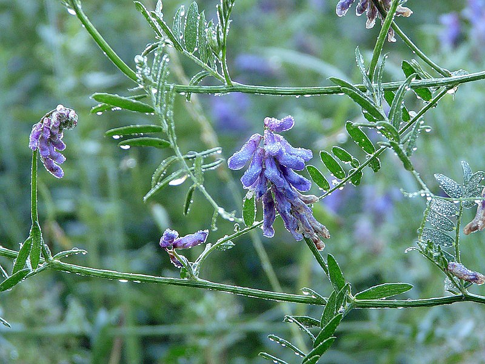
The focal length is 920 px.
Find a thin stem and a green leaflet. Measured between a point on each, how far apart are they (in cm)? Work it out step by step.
Thin stem: pixel (34, 188), depth ≈ 20.9 cm
Green leaflet: pixel (123, 102), depth ≈ 20.3 cm
Gap across the image ≈ 2.8 cm
Depth gap = 20.9 - 20.3 = 0.6 cm
Straight-line distance = √(gap across the image² + depth gap²) = √(2.8² + 0.6²) = 2.9 cm
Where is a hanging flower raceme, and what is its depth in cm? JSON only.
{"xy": [280, 181], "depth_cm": 20.5}
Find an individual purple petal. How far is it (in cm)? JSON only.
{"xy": [287, 215], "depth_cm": 20.7}
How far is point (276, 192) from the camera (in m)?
0.209
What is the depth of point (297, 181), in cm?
20.7
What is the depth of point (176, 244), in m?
0.217
